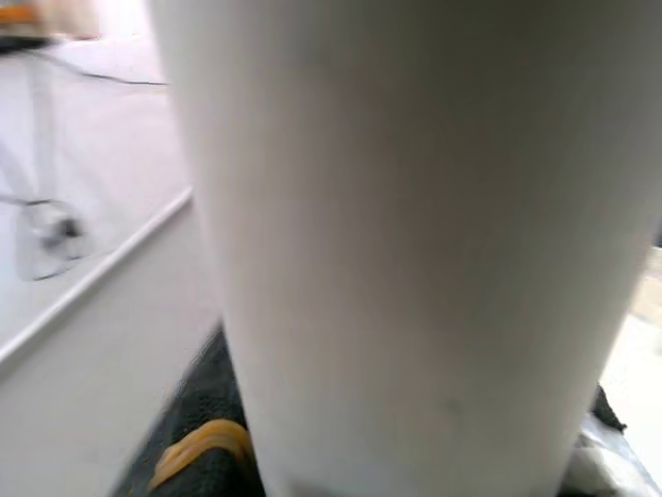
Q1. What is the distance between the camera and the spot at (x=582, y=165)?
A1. 0.047m

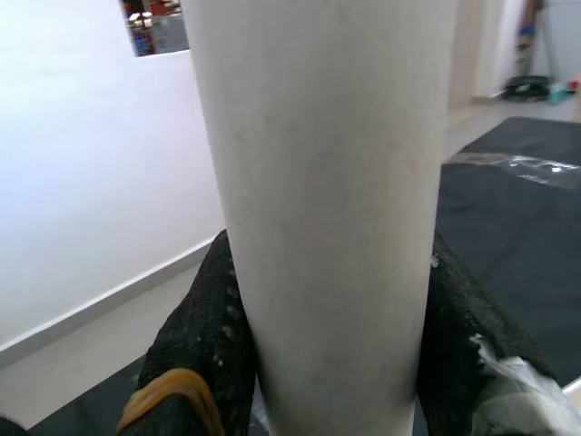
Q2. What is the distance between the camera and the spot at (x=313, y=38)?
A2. 0.048m

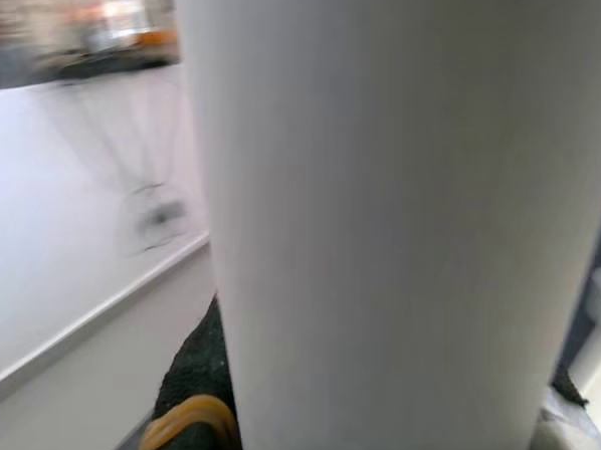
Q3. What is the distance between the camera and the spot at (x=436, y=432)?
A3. 0.060m

